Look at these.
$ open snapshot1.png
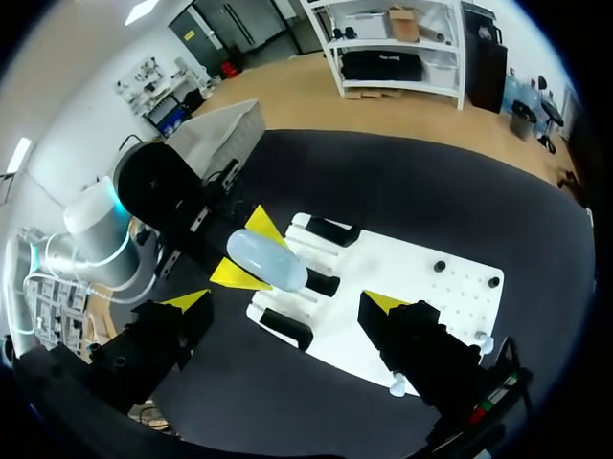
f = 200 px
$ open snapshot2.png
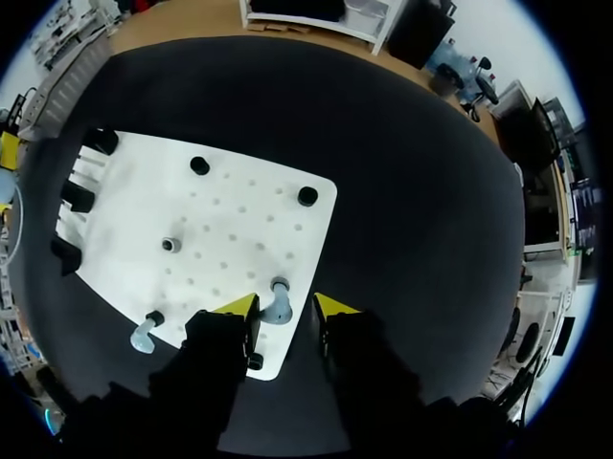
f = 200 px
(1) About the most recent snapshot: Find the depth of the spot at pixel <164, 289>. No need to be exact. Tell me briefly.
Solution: 124 mm, roughly.
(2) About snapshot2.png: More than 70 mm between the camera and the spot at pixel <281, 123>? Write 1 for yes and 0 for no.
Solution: 1
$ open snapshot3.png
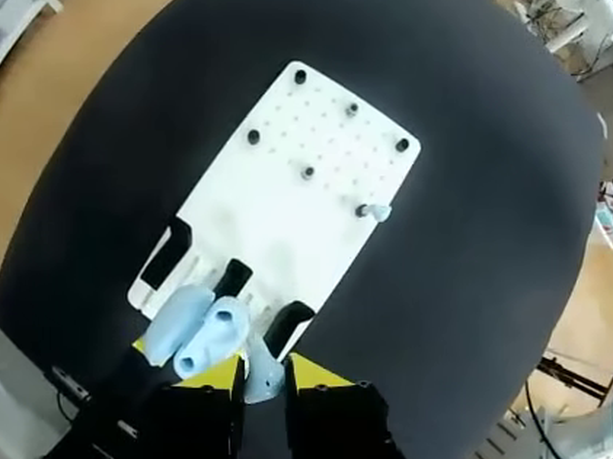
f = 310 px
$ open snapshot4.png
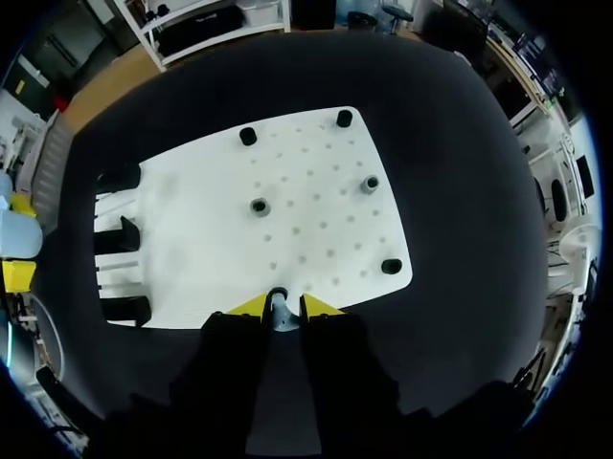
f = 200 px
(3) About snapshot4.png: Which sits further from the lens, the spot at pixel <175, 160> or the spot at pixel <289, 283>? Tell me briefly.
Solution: The spot at pixel <175, 160>, it's more distant.
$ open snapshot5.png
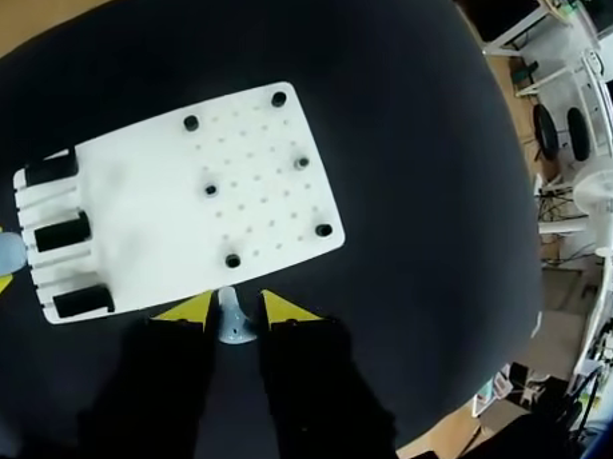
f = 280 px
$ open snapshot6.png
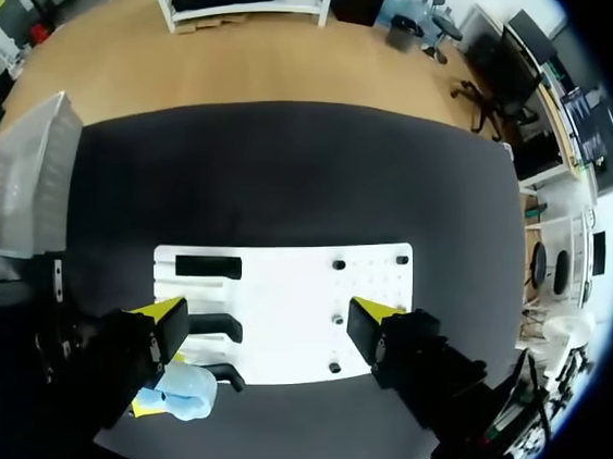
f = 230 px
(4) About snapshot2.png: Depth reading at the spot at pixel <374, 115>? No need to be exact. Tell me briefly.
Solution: About 162 mm.
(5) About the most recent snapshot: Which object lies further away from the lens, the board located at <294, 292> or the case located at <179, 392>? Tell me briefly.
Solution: Looks like the board.
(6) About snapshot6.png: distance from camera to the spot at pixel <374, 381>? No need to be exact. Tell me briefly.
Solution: I'd estimate 240 mm.
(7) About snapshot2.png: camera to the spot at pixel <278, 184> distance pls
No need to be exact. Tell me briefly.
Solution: Approximately 141 mm.
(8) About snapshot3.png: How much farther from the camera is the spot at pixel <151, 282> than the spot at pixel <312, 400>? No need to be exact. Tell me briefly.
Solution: The spot at pixel <151, 282> is 160 mm farther back.
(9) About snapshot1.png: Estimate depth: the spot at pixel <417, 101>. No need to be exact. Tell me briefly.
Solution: 1259 mm or so.
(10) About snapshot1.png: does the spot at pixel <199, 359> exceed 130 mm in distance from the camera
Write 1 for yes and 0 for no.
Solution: 1
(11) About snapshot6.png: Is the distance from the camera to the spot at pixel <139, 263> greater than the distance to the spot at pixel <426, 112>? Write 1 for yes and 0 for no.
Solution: 0
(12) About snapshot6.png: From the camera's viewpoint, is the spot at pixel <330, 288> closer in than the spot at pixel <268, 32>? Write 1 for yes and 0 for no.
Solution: 1
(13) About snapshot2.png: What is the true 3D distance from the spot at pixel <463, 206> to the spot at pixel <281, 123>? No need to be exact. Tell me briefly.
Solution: Approximately 198 mm.
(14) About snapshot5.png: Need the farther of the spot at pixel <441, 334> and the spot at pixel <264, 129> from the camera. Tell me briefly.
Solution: That would be the spot at pixel <441, 334>.
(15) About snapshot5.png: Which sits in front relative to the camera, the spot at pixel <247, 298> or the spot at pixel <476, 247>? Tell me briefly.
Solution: The spot at pixel <247, 298>.
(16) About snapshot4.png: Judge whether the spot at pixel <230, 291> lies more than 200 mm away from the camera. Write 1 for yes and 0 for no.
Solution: 0
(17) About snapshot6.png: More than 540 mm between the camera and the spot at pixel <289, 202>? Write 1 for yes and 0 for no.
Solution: 0
